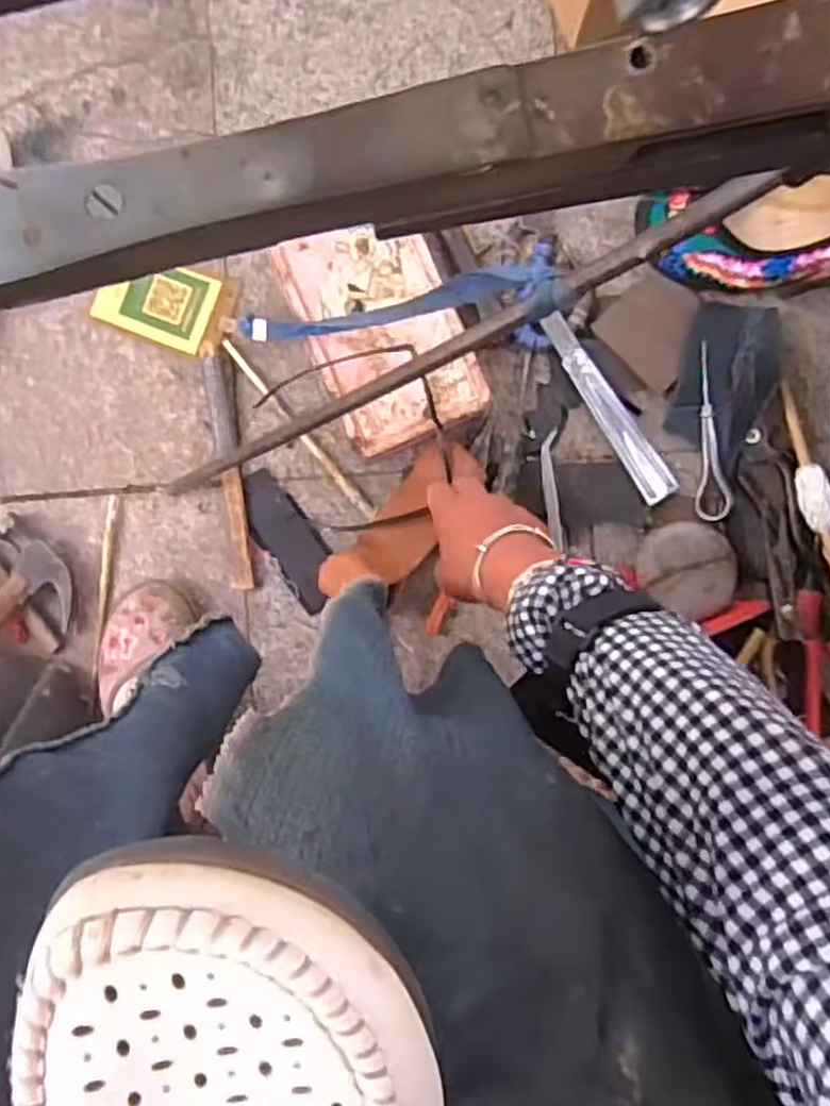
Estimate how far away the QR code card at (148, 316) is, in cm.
64.3
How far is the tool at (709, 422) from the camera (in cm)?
59.3
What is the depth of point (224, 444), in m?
0.627
